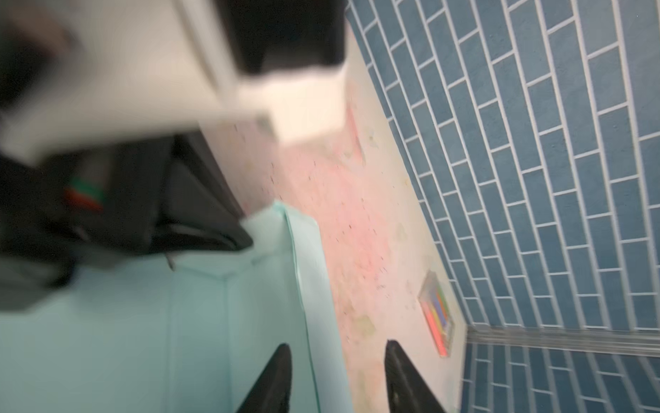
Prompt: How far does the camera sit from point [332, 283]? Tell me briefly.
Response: Roughly 12.1 inches.

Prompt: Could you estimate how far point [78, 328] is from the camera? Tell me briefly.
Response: Estimated at 5.4 inches.

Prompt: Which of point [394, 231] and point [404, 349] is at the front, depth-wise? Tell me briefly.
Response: Point [404, 349] sits closer.

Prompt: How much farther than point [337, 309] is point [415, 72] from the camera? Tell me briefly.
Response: Depth difference is 9.5 inches.

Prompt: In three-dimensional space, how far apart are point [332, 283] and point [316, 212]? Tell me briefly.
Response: 3.5 inches or so.

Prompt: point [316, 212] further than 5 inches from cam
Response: yes

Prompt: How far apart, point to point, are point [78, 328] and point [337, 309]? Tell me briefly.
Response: 9.2 inches or so.

